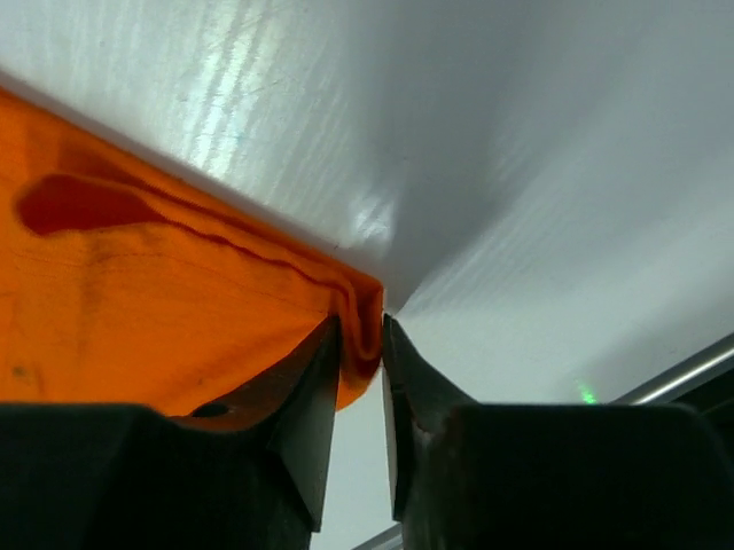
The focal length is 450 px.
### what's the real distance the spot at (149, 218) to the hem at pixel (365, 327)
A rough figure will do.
0.07 meters

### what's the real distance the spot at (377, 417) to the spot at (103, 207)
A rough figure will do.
0.14 meters

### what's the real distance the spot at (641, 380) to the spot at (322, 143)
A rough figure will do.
0.16 meters

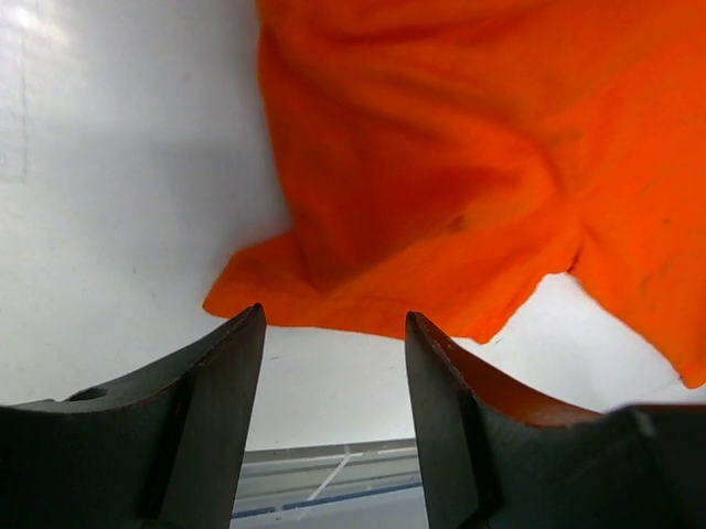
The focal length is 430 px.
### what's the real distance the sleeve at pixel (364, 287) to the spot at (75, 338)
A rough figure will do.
0.11 meters

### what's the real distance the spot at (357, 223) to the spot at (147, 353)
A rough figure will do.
0.10 meters

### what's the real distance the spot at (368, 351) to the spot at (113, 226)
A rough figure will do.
0.14 meters

